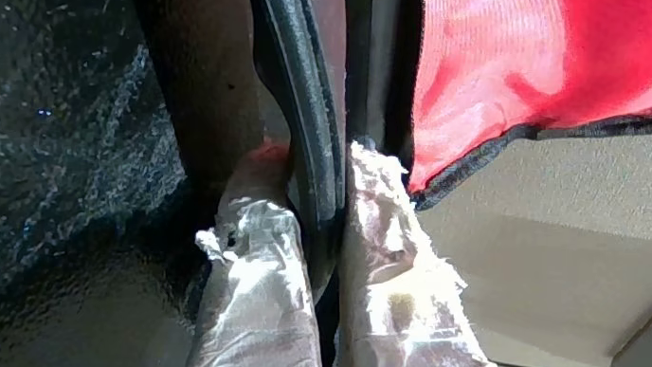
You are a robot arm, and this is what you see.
depth reading for pixel (605, 249) (inches) = 17.5
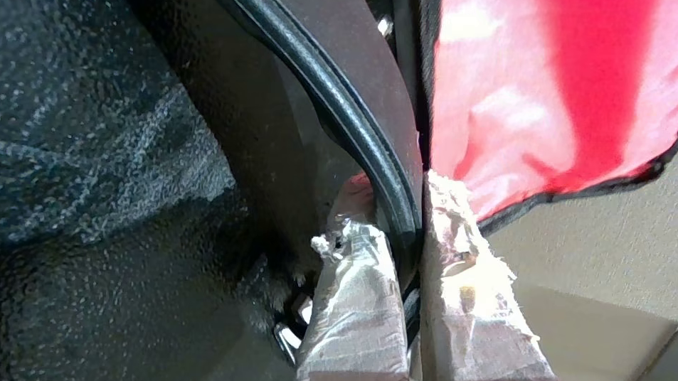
depth reading for pixel (654, 367) (inches) = 16.4
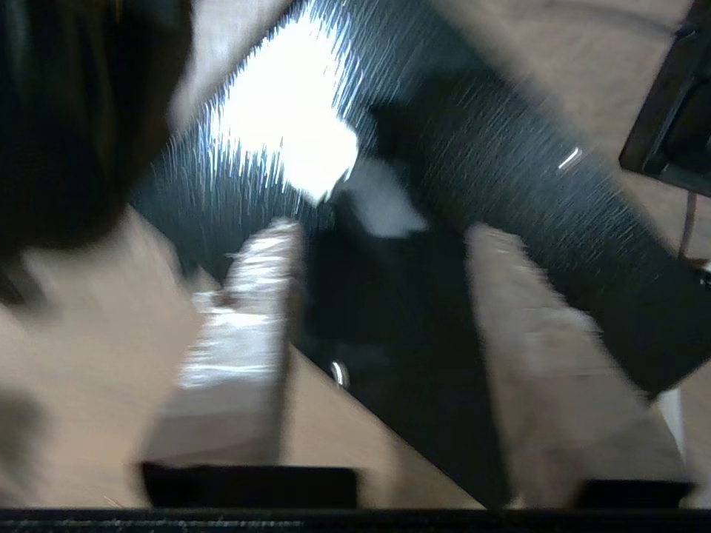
depth reading for pixel (327, 403) (inches) = 17.0
